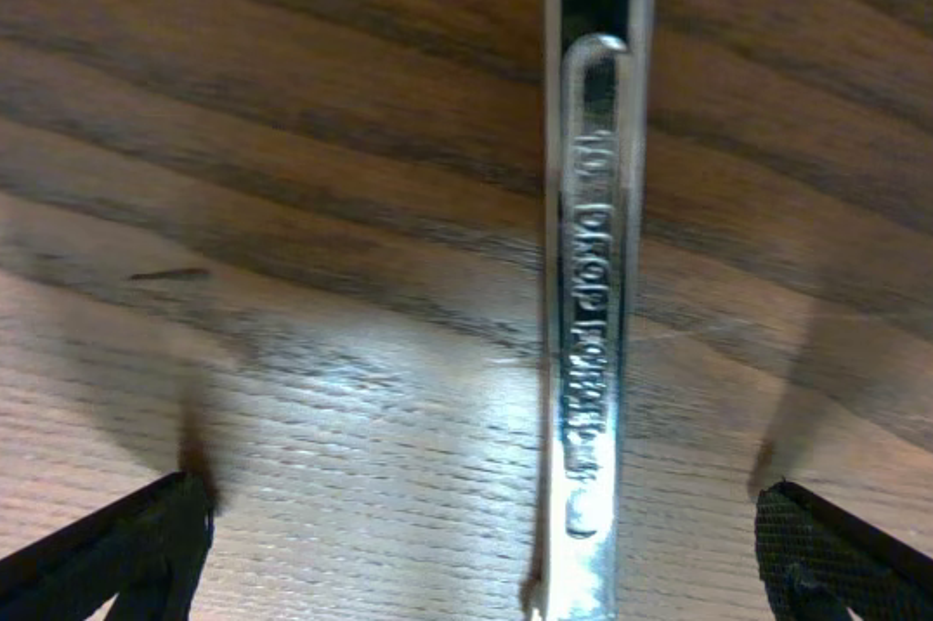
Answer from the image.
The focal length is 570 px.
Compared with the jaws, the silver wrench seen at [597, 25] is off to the right.
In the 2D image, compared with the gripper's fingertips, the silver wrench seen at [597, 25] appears higher.
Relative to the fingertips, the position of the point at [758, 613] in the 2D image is lower.
